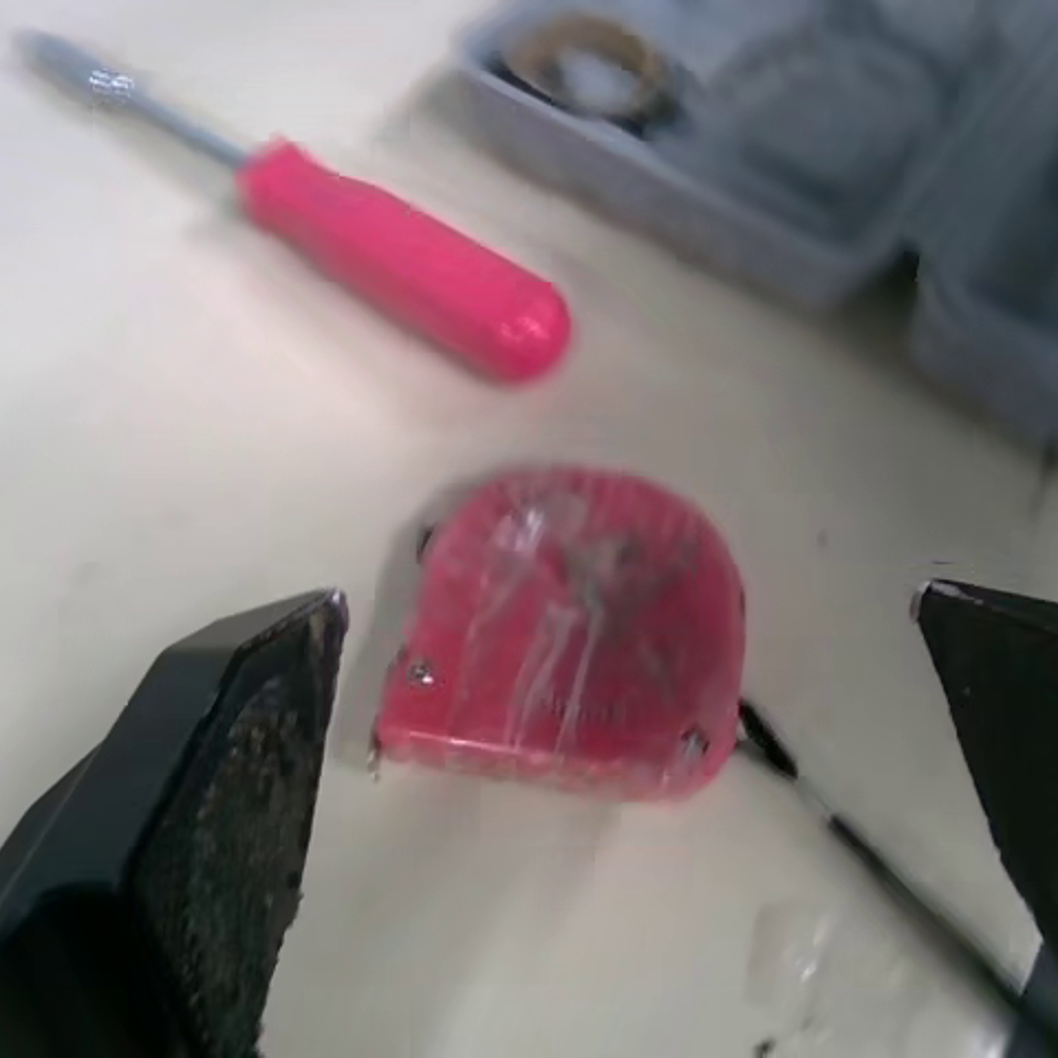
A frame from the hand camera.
(1) Taking x to grow rightward, would the offset dx = x_centre - x_object for the case located at (x=838, y=131) be positive or negative?
Solution: Negative
(2) Suppose the image is cut in two down the middle and only the right piece is saved. Is the case located at (x=838, y=131) in the saved piece?
Solution: Yes
(3) Which side of the tape measure located at (x=563, y=627) would I tap, right or left as seen in the image, to move it farther from the screwdriver located at (x=397, y=256)?
Solution: Left
(4) A tray lid slides in from the camera's right side. Which is hidden first: the screwdriver located at (x=397, y=256) or the tape measure located at (x=563, y=627)?
Solution: The tape measure
